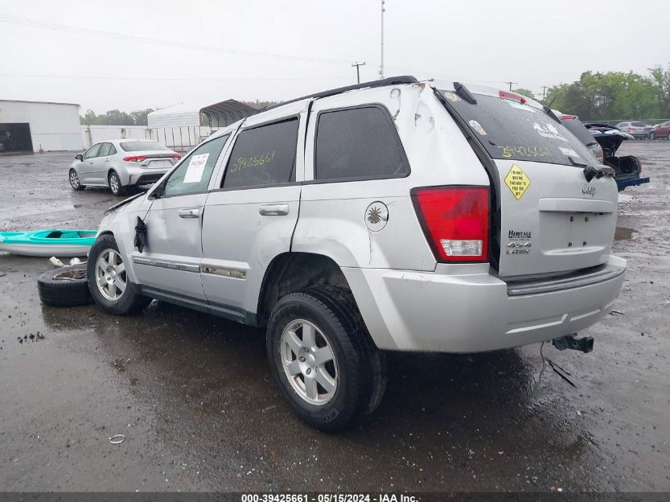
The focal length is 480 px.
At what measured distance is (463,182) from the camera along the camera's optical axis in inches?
92.0

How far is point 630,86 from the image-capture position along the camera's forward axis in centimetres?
6540

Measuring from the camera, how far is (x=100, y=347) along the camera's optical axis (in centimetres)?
402

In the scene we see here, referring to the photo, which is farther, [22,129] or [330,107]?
[22,129]

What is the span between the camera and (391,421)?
292 cm

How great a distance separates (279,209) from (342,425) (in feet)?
4.42

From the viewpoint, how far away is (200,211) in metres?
3.69

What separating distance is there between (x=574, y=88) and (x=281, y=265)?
68.8 m

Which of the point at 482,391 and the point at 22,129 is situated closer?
the point at 482,391

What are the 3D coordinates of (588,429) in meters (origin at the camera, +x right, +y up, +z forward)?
(1.50, -1.06, 2.84)

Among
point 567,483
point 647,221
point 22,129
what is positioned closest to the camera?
point 567,483

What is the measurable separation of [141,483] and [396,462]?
4.28ft

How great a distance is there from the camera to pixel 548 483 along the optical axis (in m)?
2.39

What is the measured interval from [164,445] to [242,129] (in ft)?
7.40

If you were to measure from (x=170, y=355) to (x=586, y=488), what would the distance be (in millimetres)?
2994

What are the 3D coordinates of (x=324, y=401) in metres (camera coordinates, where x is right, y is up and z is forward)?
(-0.06, -0.87, 2.78)

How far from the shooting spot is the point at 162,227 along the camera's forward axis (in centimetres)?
410

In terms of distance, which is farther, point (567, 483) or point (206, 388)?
point (206, 388)

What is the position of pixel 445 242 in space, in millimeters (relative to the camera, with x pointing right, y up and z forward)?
(541, 41, 2340)

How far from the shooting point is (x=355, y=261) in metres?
2.56

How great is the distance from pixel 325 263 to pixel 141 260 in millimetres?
2119

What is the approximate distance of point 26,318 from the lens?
472cm

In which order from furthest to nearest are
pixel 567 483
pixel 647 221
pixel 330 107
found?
1. pixel 647 221
2. pixel 330 107
3. pixel 567 483
